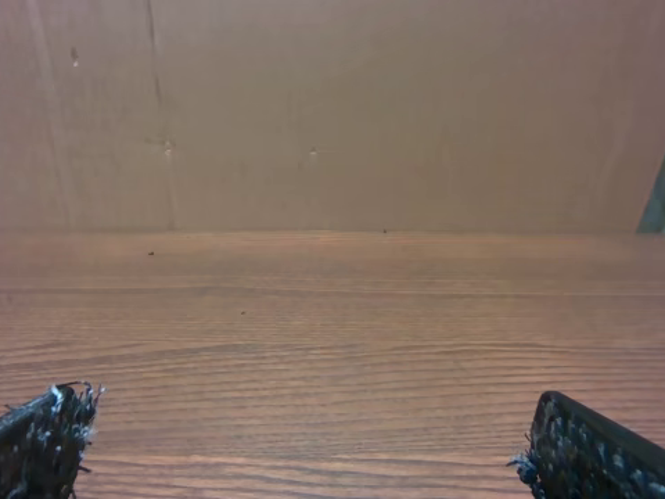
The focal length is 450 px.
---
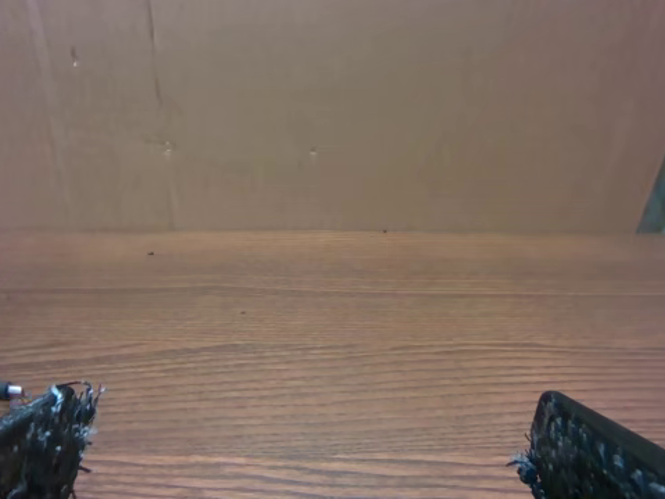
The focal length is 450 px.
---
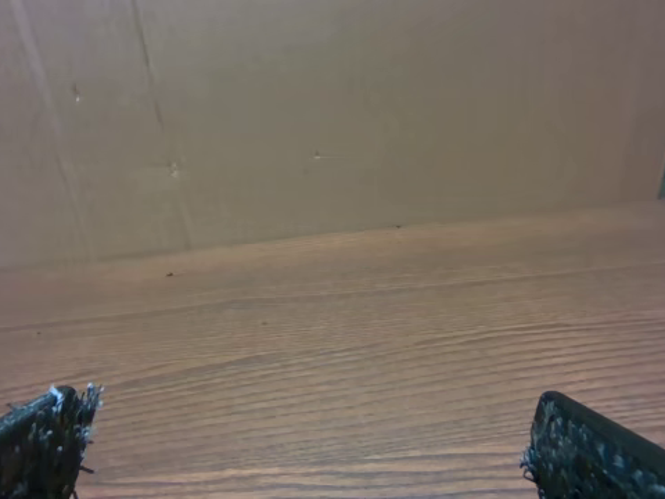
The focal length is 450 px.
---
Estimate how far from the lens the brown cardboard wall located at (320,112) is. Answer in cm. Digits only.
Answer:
57.4
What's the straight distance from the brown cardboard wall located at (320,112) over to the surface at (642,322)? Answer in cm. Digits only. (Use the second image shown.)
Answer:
42.1
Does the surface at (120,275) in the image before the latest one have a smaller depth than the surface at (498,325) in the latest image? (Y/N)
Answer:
N.
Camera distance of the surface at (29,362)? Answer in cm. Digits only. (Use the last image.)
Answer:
42.8
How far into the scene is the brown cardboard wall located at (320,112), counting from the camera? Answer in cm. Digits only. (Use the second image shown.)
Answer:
57.2
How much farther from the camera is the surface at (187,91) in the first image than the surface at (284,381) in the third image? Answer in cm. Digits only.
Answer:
18.1
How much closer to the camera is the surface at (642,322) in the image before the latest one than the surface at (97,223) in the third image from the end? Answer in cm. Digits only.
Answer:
17.1
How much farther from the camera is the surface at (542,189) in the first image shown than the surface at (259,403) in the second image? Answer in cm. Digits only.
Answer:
28.7
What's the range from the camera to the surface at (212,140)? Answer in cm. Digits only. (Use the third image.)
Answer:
58.1
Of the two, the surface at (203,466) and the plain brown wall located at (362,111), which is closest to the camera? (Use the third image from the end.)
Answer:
surface at (203,466)
